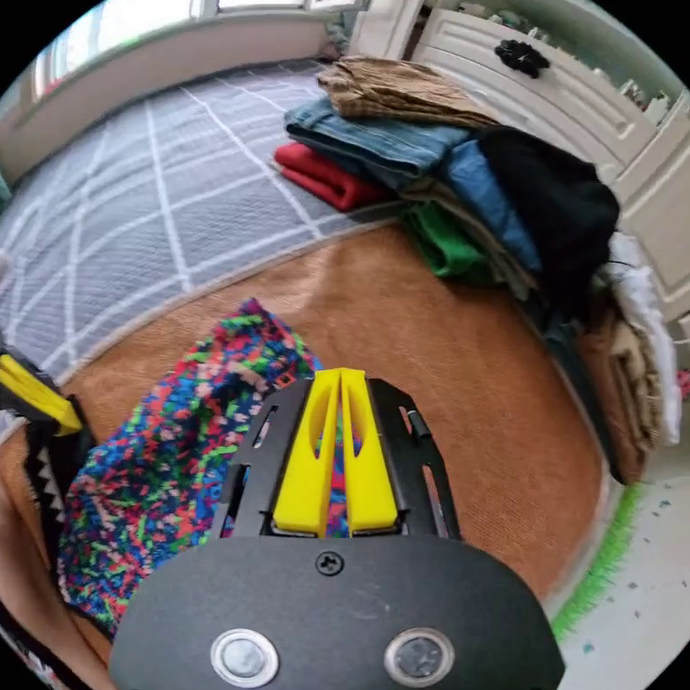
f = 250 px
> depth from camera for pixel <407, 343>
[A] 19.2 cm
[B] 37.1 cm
[B]
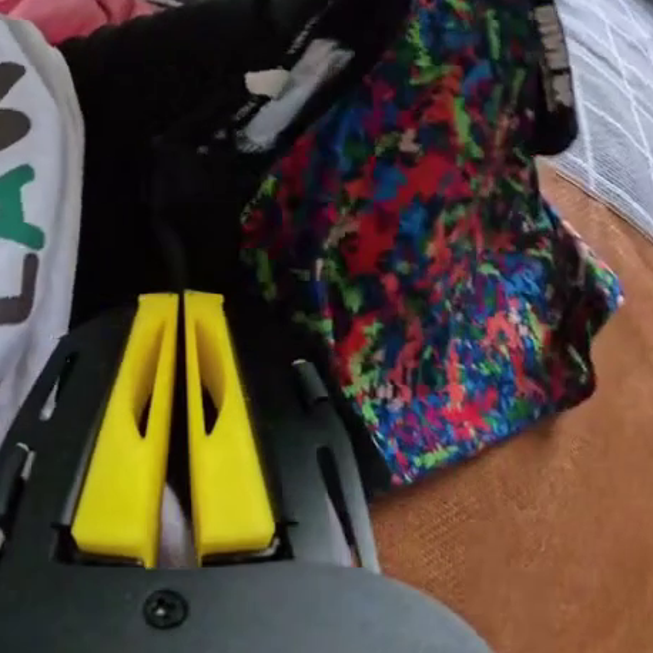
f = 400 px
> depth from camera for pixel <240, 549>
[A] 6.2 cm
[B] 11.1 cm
[A]
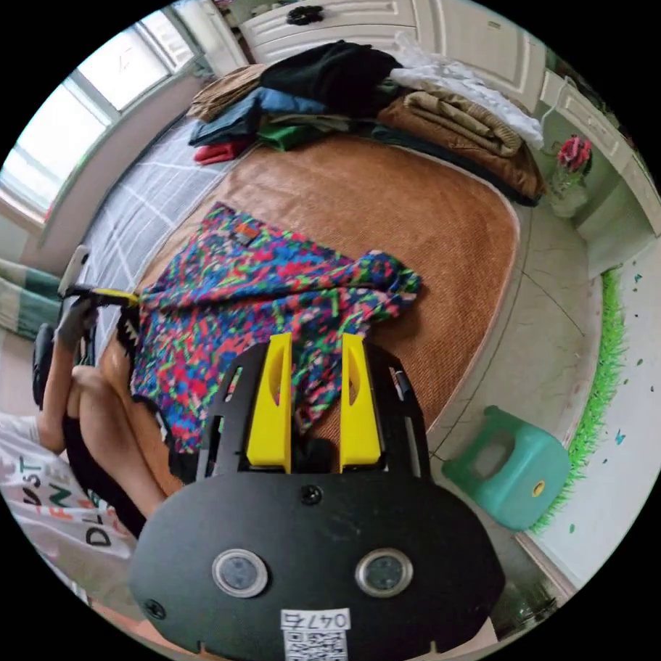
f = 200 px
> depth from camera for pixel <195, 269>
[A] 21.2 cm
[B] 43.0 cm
[B]
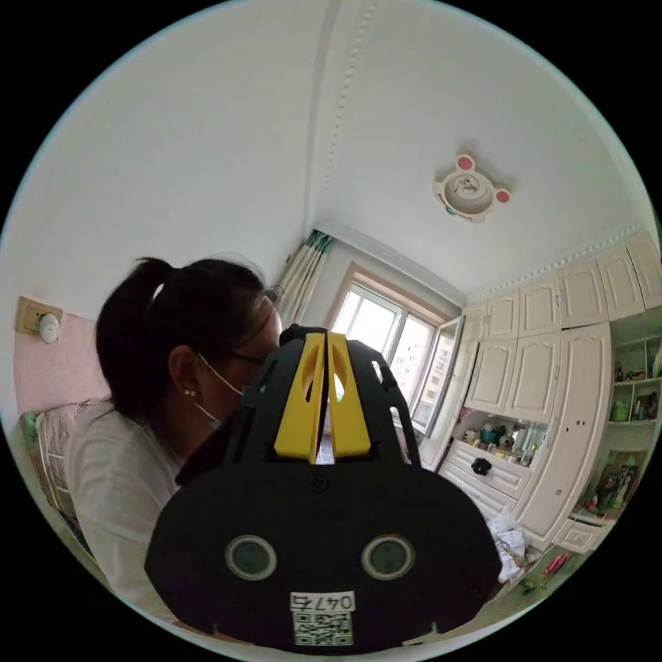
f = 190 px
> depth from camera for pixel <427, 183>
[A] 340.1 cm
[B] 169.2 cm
[B]
